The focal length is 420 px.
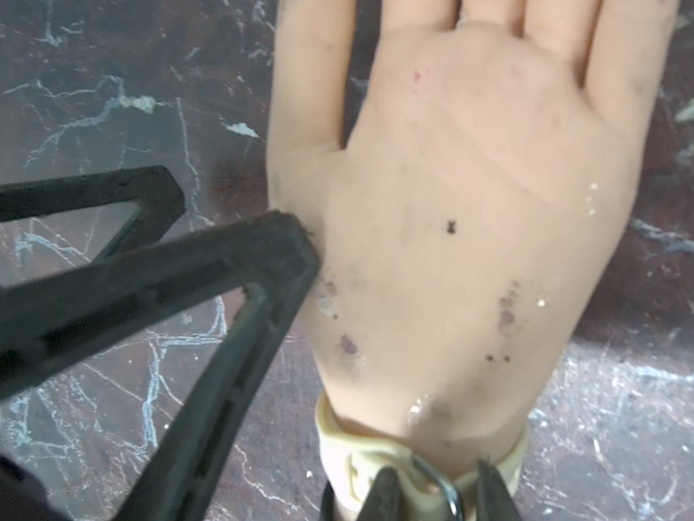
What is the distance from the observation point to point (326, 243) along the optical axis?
0.334 feet

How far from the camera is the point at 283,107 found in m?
0.108

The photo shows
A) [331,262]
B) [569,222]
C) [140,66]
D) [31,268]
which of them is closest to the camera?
[569,222]

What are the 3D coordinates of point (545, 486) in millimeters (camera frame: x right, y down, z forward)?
(67, 71, 133)

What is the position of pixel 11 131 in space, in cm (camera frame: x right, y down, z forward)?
(-16.1, -6.0, 24.6)

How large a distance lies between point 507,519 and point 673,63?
100mm

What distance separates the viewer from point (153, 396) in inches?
9.65

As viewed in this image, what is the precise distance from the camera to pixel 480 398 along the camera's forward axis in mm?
88

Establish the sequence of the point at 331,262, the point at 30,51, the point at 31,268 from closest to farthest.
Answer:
the point at 331,262
the point at 30,51
the point at 31,268

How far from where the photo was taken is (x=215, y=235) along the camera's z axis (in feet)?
0.284

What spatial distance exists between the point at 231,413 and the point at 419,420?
3.9 centimetres

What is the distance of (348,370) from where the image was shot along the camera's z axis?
101mm

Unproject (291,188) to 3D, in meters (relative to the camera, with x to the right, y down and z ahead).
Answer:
(-0.012, -0.016, 0.107)

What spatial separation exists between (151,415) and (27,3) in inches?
7.36

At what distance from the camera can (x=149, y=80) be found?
183 mm

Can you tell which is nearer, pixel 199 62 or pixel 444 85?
pixel 444 85

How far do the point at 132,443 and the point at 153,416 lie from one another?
34 millimetres

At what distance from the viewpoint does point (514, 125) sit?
0.266ft

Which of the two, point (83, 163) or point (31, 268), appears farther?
point (31, 268)

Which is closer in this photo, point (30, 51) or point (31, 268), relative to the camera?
point (30, 51)

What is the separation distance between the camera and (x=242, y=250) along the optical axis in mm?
89

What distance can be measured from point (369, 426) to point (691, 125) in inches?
4.00
